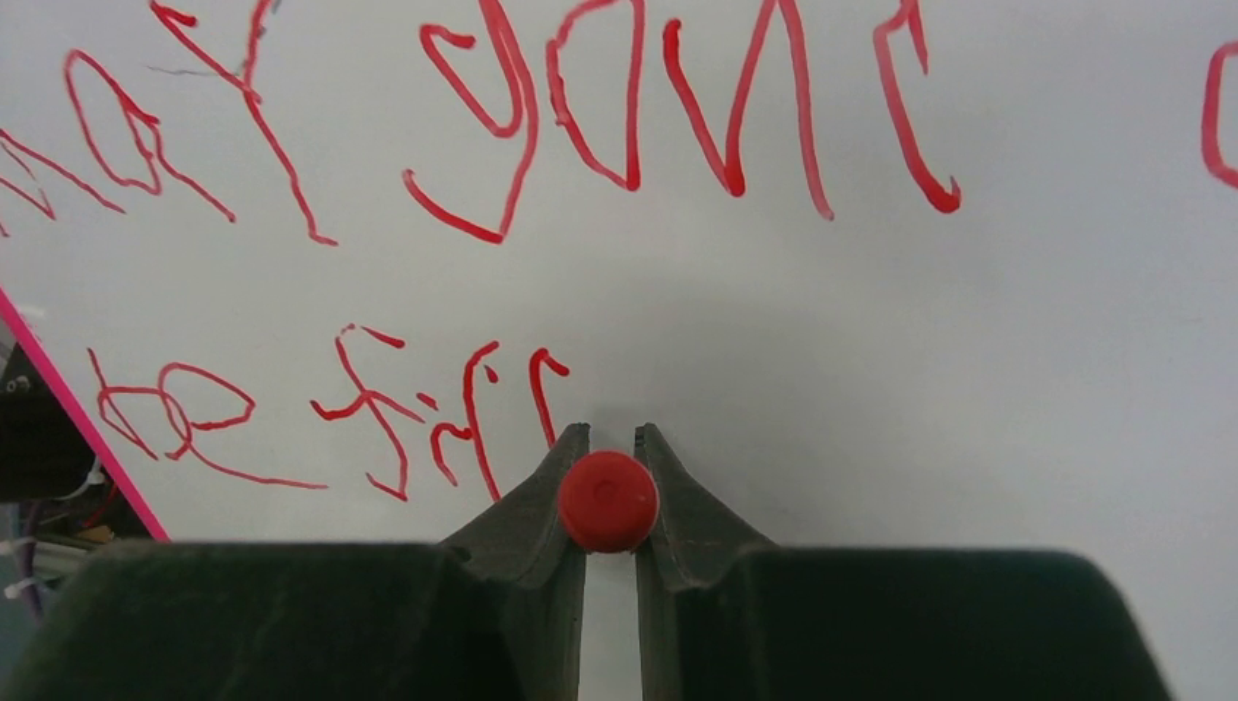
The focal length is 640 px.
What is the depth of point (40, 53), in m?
0.134
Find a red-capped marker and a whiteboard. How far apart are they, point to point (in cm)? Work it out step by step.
Red-capped marker: at (603, 514), depth ≈ 9.0 cm
Whiteboard: at (895, 288), depth ≈ 12.5 cm
Offset across the image ≈ 6.7 cm
Depth offset = 12.5 − 9.0 = 3.5 cm
Straight-line distance = √(offset across the image² + depth offset²) = √(6.7² + 3.5²) = 7.6 cm
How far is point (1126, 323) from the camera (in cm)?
11.9
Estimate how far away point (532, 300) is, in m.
0.143
